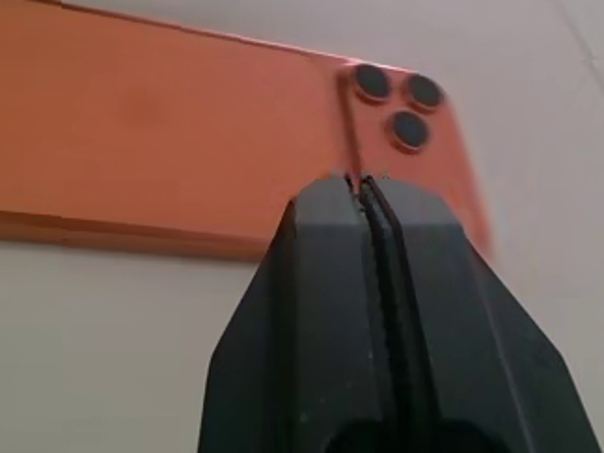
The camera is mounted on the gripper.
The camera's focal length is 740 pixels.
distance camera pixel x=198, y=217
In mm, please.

Estimated at 187 mm.

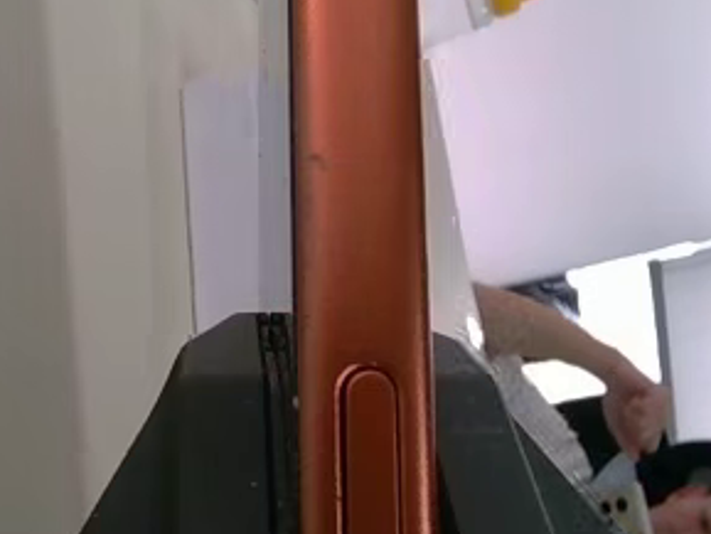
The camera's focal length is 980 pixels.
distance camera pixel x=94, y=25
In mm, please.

Estimated at 203 mm.

